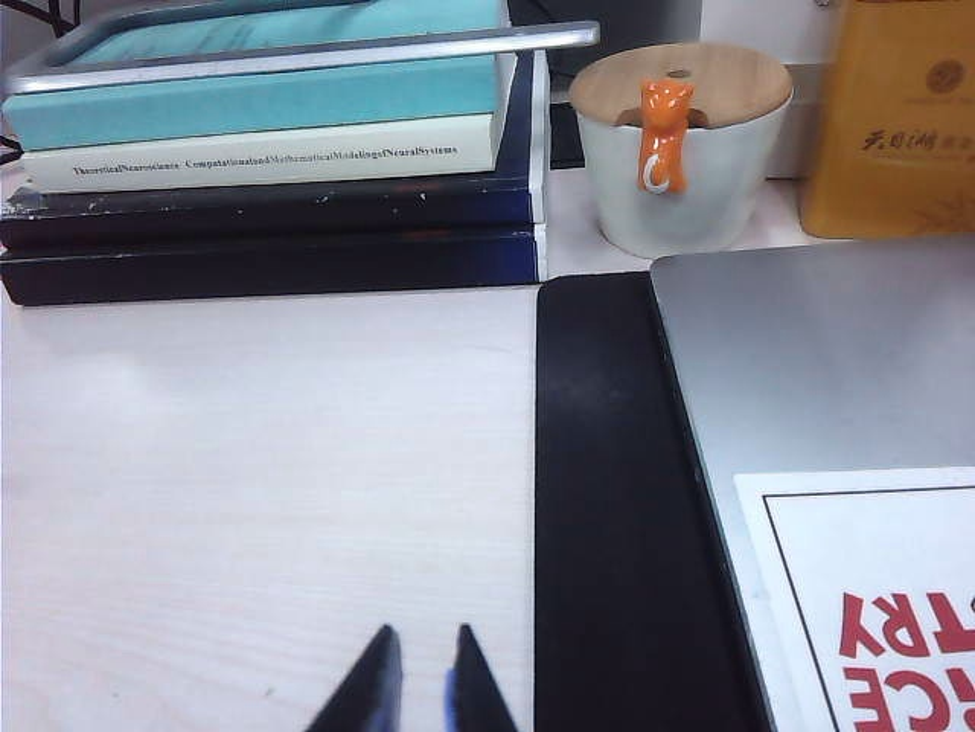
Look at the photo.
Projected onto the approach axis, the distance from the fingertips to the silver laptop comes to 16 centimetres.
The lateral correction needed for the silver laptop is to the right.
